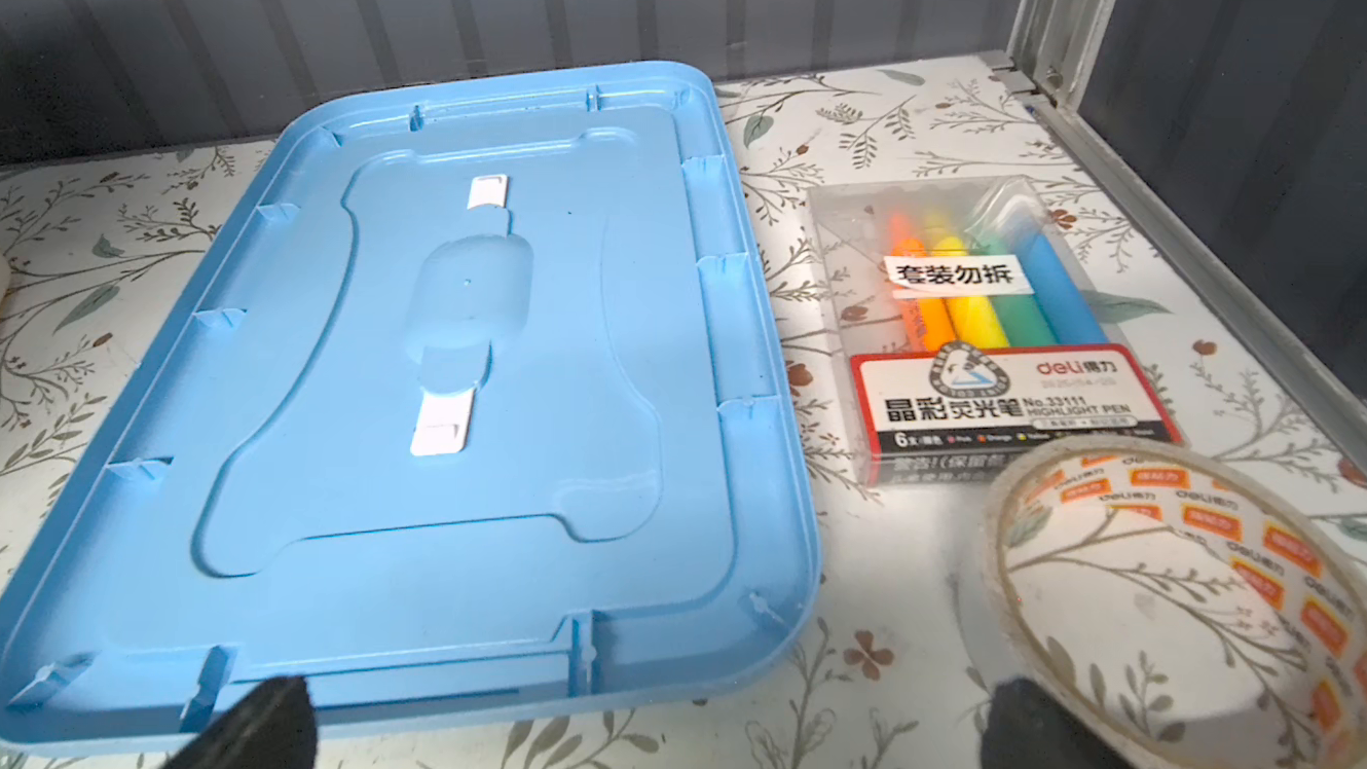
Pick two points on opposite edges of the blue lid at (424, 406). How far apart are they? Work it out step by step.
Real size ≈ 24.9 cm
Edge pixels: (93, 442), (784, 368)
Apparent size = √((784 − 93)² + (442 − 368)²) = 695 px
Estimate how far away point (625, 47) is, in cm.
45.0
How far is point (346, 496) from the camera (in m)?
0.23
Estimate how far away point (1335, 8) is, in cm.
27.7
